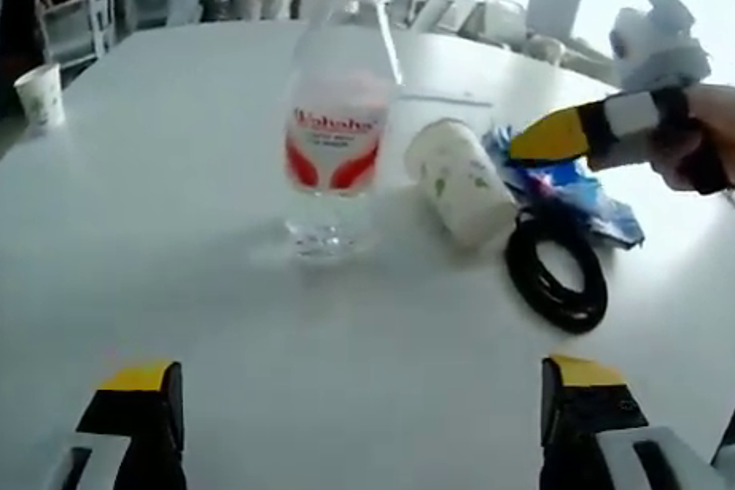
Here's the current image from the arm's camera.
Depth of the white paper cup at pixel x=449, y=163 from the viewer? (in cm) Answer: about 23 cm
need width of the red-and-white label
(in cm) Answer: about 5 cm
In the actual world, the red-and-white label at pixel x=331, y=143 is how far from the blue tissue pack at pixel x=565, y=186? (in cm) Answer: about 23 cm
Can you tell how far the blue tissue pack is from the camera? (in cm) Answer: about 26 cm
